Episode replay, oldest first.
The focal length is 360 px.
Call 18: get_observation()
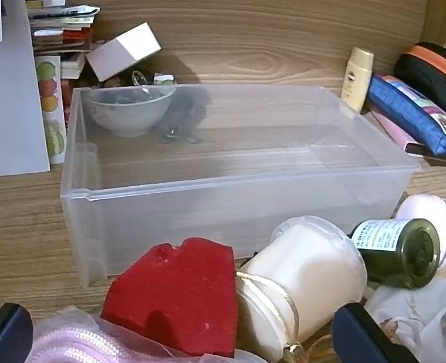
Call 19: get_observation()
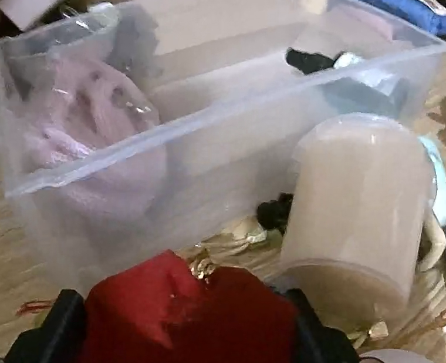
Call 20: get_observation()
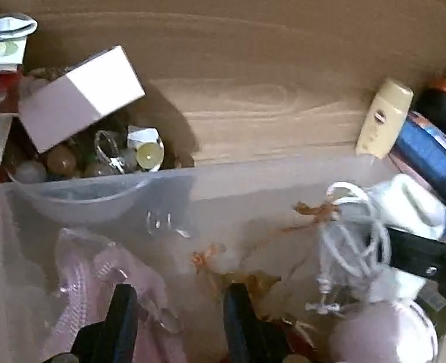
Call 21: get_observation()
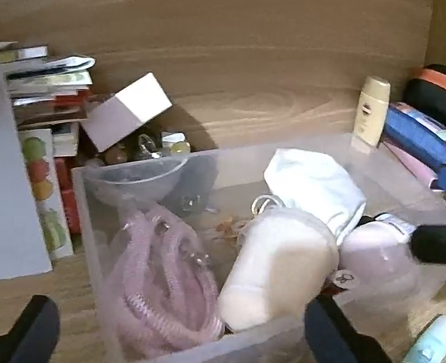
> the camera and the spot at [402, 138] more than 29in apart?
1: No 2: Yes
1
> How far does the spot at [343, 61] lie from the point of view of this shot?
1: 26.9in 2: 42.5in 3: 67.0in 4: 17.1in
4
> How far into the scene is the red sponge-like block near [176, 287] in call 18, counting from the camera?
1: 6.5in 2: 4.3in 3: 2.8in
1
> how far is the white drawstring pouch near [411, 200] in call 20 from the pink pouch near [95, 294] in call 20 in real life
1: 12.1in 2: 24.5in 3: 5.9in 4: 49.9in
3
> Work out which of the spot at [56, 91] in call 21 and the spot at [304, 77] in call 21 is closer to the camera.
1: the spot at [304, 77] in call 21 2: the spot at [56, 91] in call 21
2
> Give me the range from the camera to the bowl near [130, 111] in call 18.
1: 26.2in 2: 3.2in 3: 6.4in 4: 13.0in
4
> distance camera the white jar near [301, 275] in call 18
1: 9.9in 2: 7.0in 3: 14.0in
2
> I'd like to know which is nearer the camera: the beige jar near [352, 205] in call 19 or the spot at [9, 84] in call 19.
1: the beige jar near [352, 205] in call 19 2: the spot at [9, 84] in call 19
1
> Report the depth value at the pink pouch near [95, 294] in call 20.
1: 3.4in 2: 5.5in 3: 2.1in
2
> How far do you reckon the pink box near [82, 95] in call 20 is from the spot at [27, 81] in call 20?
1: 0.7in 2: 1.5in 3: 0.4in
2
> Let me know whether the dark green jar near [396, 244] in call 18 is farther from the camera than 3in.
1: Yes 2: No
1
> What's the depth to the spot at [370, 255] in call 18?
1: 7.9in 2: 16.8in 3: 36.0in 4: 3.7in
1
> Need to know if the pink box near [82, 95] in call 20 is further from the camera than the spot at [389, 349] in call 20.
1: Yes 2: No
1
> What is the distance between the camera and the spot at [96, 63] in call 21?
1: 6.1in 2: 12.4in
2
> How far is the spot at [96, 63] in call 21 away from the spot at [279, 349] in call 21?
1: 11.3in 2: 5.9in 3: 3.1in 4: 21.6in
1
